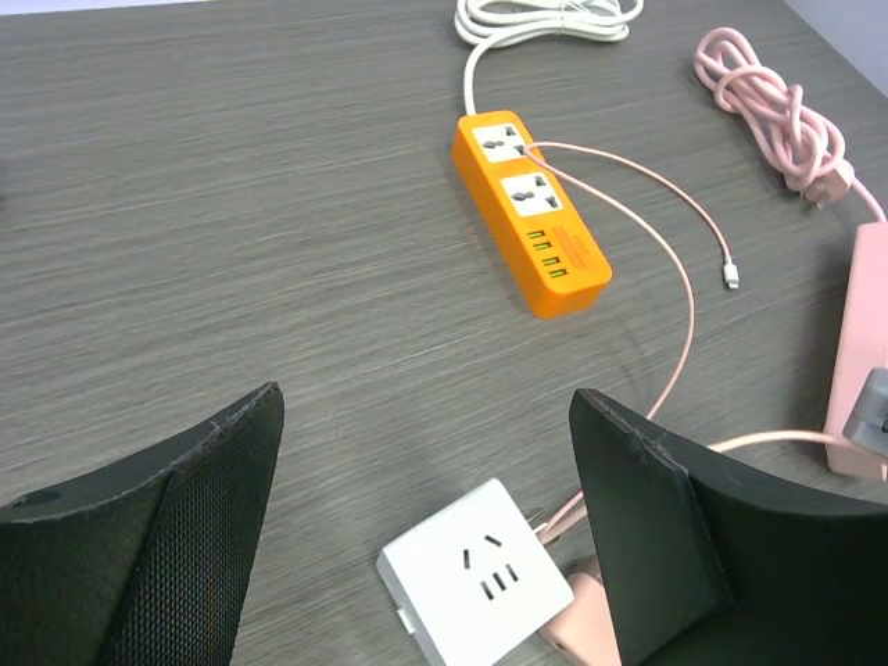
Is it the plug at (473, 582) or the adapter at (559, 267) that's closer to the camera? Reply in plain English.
The plug is nearer the lens.
